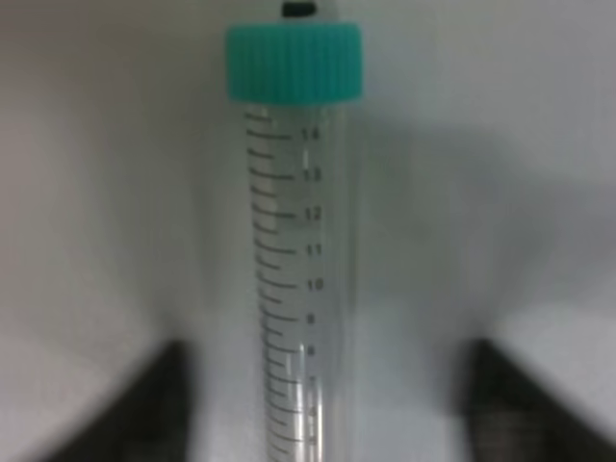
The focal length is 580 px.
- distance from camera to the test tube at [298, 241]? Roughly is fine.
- 10 cm
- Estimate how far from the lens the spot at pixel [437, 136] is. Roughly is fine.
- 11 cm
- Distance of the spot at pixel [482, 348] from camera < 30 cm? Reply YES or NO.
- YES
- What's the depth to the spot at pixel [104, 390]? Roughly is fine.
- 13 cm
